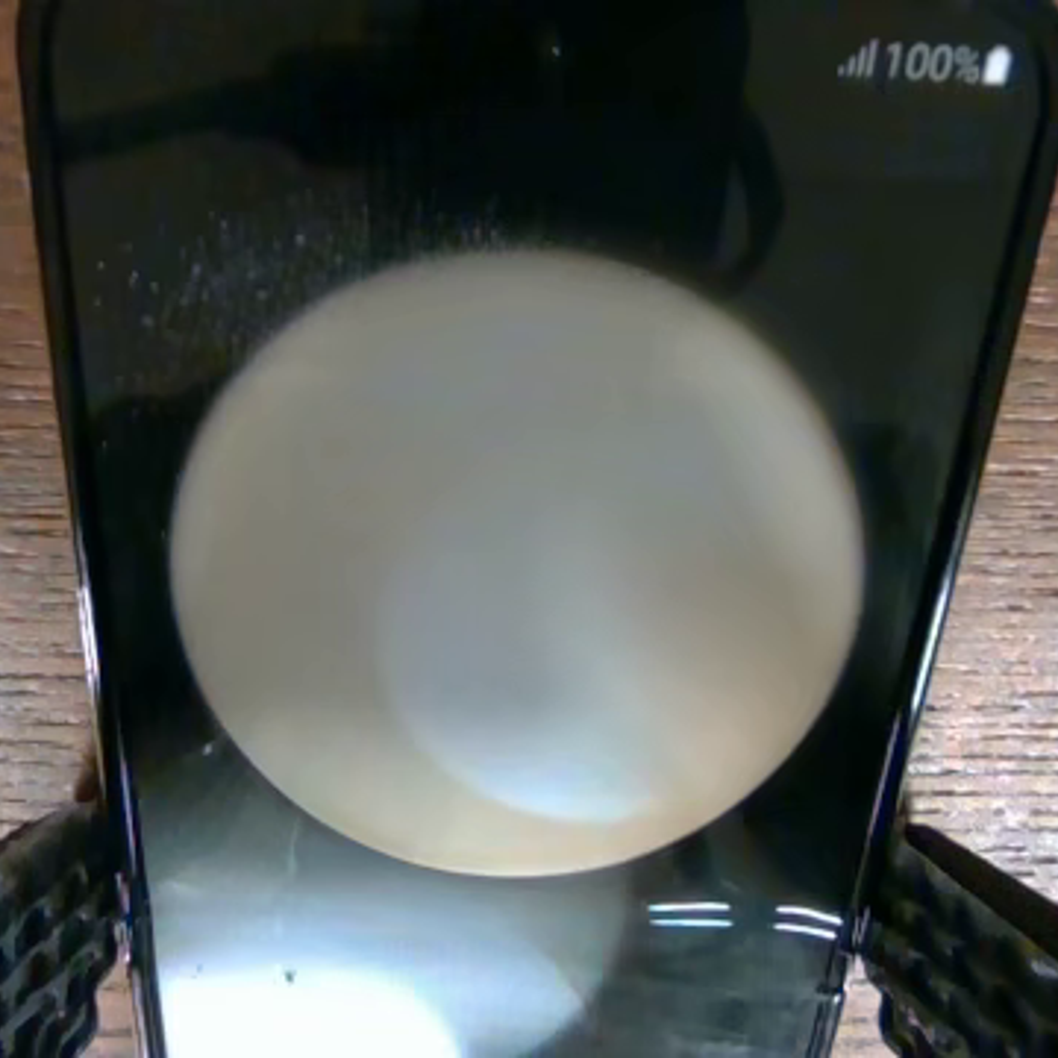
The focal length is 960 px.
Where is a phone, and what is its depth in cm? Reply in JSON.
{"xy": [792, 151], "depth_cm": 6.7}
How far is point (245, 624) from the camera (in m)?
0.079
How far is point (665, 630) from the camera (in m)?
0.077
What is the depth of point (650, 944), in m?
0.093
